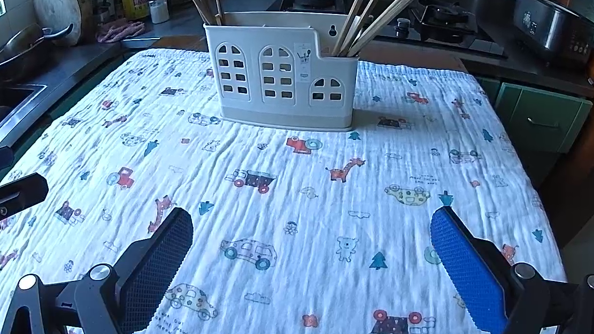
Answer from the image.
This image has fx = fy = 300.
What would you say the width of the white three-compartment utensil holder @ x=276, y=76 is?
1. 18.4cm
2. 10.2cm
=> 1. 18.4cm
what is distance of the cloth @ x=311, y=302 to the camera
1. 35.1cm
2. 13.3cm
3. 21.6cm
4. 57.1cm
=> 3. 21.6cm
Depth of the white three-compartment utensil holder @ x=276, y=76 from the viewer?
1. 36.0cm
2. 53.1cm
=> 1. 36.0cm
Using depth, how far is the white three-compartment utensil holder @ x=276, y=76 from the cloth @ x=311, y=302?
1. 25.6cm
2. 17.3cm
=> 1. 25.6cm
